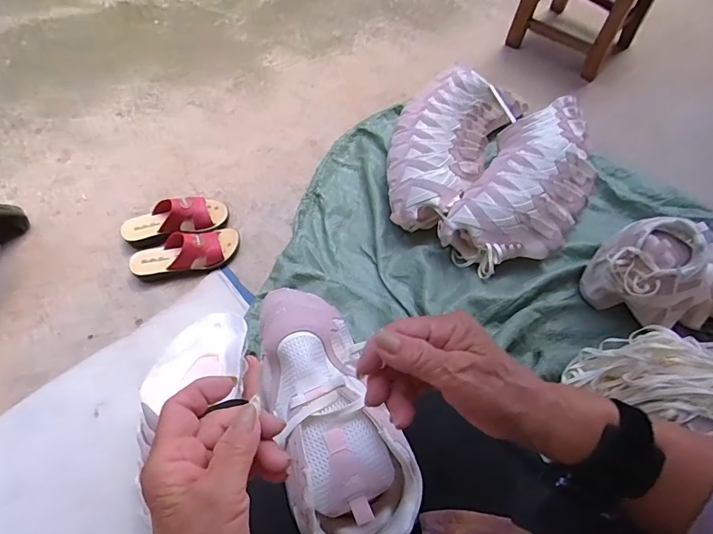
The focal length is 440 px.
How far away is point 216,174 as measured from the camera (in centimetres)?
113.0

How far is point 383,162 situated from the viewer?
112.7 centimetres

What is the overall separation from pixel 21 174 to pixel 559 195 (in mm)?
1305

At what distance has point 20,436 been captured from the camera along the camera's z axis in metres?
0.78

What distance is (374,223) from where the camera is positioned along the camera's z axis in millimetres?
1039

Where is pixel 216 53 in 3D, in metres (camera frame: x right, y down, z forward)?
(-0.430, -0.646, 1.415)

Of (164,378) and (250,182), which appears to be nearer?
(164,378)

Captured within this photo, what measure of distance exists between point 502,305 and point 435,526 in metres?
0.58

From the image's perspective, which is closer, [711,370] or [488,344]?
[488,344]

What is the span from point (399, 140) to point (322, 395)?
77.2cm

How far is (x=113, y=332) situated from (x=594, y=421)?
2.999 ft

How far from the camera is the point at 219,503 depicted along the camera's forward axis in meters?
0.22

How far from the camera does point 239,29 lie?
4.831ft

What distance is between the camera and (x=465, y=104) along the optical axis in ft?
3.56

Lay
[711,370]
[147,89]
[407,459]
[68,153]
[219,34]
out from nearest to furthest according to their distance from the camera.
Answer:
[407,459]
[711,370]
[68,153]
[147,89]
[219,34]

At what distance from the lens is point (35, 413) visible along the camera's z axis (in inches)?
31.13

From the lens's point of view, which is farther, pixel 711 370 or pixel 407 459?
pixel 711 370

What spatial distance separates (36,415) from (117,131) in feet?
2.53

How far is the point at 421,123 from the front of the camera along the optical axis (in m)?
1.04

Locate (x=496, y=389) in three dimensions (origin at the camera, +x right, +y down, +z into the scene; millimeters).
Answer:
(82, 73, 258)

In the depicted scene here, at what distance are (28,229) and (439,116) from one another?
0.99 meters

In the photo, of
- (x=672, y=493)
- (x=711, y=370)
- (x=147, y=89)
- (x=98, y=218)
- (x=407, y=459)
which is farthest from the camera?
(x=147, y=89)

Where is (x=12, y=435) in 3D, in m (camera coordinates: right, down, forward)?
(-0.625, 0.308, 0.776)
